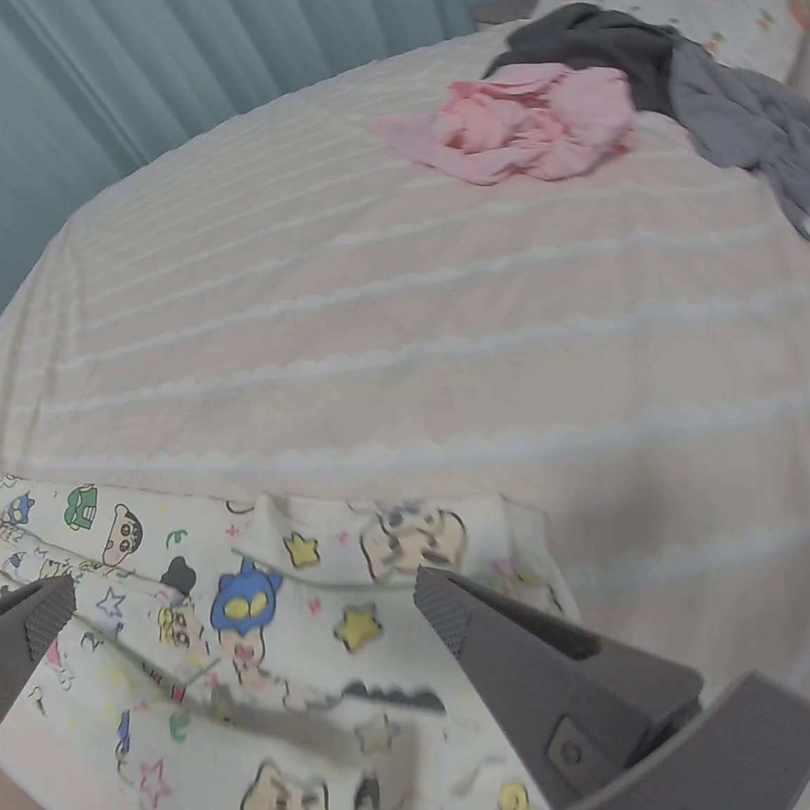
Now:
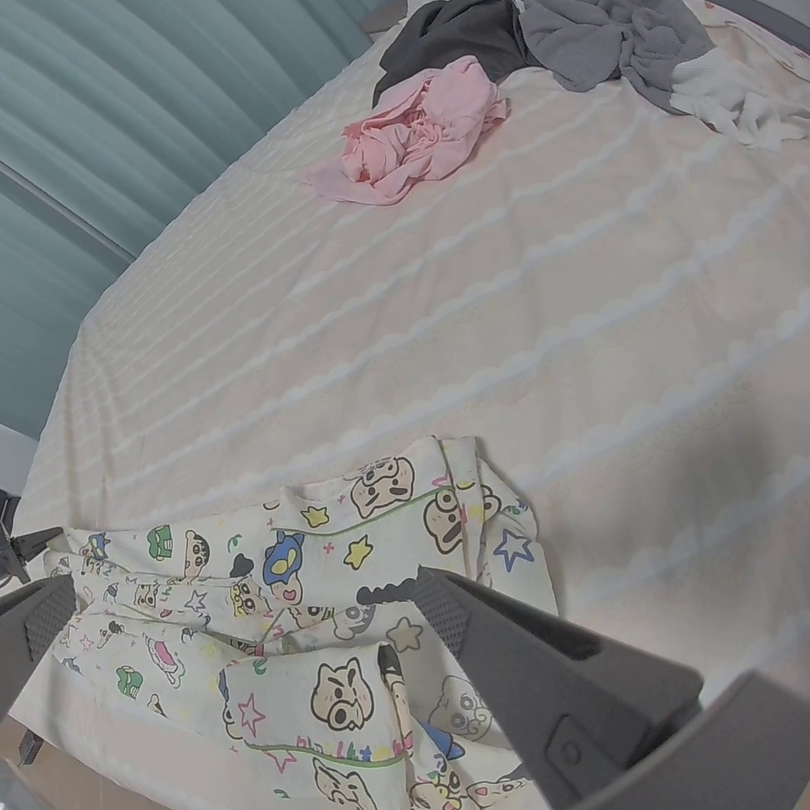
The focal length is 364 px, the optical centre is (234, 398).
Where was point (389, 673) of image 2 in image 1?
[363, 806]
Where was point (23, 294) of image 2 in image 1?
[18, 169]
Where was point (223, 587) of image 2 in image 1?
[149, 596]
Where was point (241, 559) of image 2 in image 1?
[180, 564]
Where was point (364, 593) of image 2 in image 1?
[356, 688]
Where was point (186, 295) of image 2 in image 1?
[194, 212]
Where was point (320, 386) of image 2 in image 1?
[343, 369]
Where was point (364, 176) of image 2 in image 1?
[457, 142]
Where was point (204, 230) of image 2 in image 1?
[236, 150]
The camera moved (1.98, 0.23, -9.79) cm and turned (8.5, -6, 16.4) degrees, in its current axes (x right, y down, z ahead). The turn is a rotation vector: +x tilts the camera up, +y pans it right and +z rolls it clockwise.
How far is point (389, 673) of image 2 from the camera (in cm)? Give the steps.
In image 1: (363, 806)
Lens distortion: too large to triangulate
Depth by eye ~ 15.0 cm
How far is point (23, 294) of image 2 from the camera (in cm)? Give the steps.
In image 1: (18, 169)
Lens distortion: too large to triangulate
Depth by eye ~ 162.8 cm
